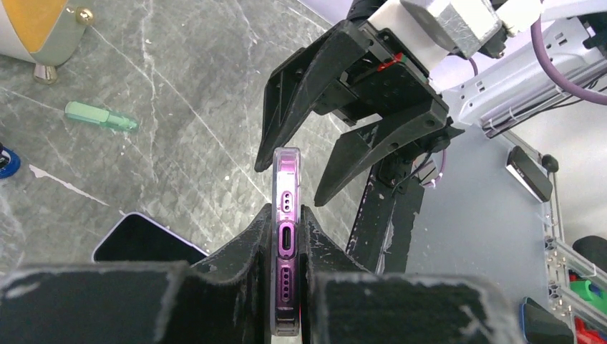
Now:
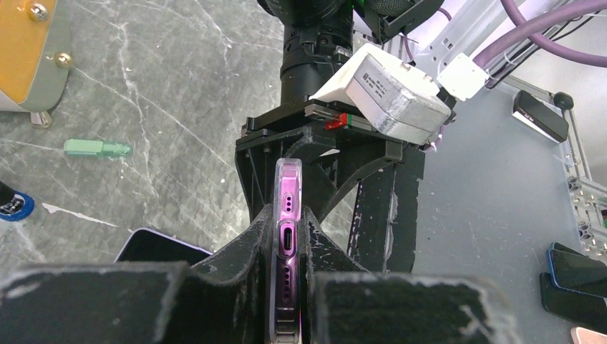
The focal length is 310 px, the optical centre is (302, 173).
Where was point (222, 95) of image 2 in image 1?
[240, 89]
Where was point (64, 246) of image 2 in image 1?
[45, 217]
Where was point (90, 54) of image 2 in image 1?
[110, 16]
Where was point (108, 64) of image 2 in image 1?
[128, 31]
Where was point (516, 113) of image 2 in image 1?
[509, 166]
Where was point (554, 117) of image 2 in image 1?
[541, 176]
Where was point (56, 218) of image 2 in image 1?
[42, 184]
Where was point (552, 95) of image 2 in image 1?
[541, 156]
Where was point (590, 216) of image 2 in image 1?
[559, 276]
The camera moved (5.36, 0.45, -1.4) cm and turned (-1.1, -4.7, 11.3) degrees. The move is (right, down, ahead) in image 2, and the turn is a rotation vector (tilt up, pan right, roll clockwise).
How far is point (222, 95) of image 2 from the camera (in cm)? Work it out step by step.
Match in image 1: (240, 89)
Lens distortion: small
With the camera's turn undone = (240, 89) rotated by (1.1, 4.7, -11.3) degrees = (250, 95)
Shift in x = 250 - 222 = 28 px
Pixels from centre = 250 - 302 = -52 px
Depth = (focal length * move right - pixels from centre * move ahead) / shift = (310 * 5.36 - (-52) * (-1.4)) / 28 = (1661.6 - 72.8) / 28 = 1588.8 / 28 = 56.7 cm
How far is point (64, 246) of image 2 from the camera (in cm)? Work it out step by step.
Match in image 1: (45, 217)
Lens distortion: small
With the camera's turn undone = (45, 217) rotated by (1.1, 4.7, -11.3) degrees = (98, 252)
Shift in x = 98 - 64 = 34 px
Pixels from centre = 98 - 302 = -204 px
Depth = (focal length * move right - pixels from centre * move ahead) / shift = (310 * 5.36 - (-204) * (-1.4)) / 34 = (1661.6 - 285.6) / 34 = 1376 / 34 = 40.5 cm
